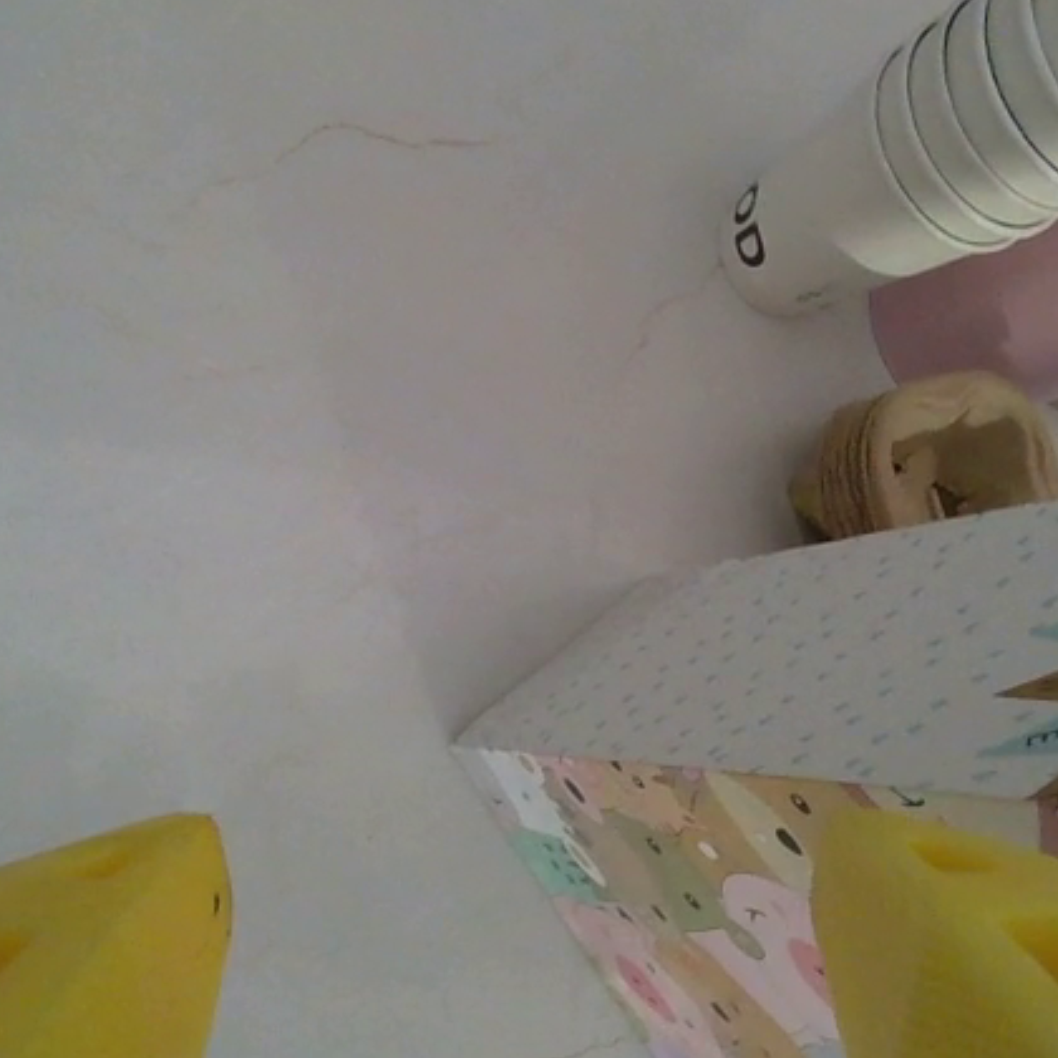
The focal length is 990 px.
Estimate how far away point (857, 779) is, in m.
0.164
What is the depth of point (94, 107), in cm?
34.7
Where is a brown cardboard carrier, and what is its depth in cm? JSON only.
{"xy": [933, 459], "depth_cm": 44.1}
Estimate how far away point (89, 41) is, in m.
0.351
